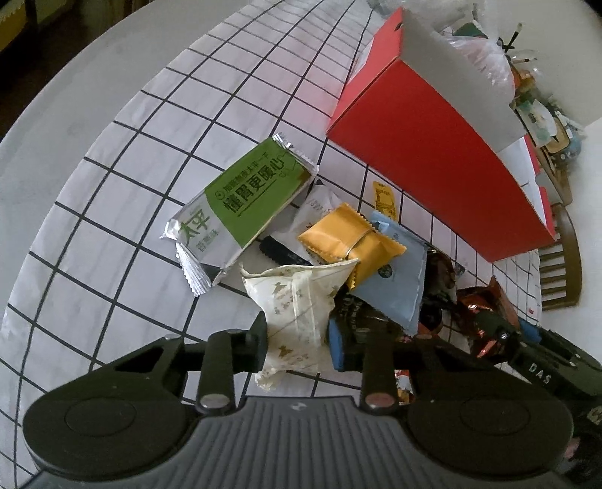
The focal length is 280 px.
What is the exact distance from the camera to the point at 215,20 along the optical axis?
0.781ft

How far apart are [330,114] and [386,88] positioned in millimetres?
91

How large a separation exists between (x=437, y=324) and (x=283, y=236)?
6.49 inches

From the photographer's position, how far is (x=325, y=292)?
0.459 ft

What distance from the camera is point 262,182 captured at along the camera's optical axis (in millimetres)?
180

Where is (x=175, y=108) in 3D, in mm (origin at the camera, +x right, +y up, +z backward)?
(-98, 114, -189)

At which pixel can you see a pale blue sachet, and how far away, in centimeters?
(399,271), 18.9 centimeters

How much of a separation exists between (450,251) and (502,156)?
0.236 metres

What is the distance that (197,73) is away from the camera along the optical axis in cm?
20.7

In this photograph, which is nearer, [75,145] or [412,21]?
[75,145]

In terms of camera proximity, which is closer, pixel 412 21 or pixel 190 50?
pixel 190 50

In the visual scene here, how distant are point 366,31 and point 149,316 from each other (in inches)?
20.66

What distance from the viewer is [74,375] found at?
0.115 meters

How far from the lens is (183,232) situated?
15.1 cm

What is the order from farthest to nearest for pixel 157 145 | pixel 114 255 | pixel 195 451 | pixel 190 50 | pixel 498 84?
pixel 498 84 → pixel 190 50 → pixel 157 145 → pixel 114 255 → pixel 195 451

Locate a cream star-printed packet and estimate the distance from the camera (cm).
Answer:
[297, 301], 13.3 cm

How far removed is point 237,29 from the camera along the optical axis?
24.4 centimetres

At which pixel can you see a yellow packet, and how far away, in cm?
[350, 237], 16.9 cm

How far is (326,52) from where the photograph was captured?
0.296 m

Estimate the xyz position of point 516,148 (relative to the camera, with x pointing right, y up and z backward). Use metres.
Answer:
(0.345, 0.162, -0.323)
